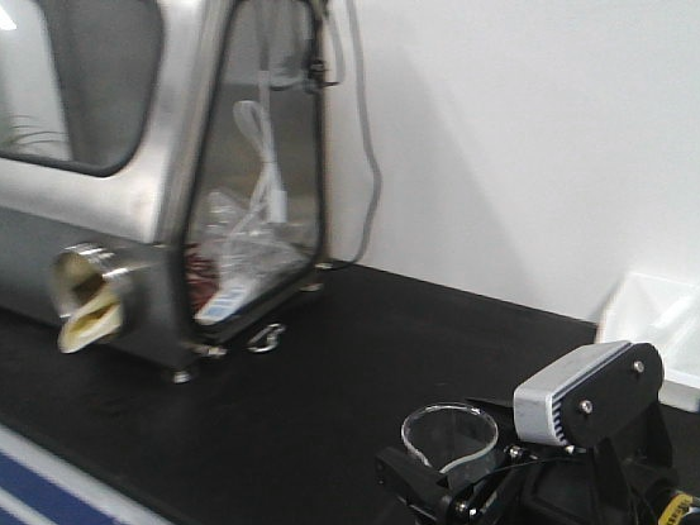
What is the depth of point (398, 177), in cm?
123.9
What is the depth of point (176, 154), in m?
0.839
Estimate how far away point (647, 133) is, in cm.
98.6
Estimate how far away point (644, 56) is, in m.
0.948
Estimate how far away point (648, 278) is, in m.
1.052
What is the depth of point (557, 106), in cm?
104.2
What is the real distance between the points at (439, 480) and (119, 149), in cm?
68.0
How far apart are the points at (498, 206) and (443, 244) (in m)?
0.136
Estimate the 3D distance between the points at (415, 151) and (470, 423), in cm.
88.0
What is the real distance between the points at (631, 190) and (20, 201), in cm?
95.8
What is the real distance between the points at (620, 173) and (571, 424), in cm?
89.3
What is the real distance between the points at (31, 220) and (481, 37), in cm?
78.9
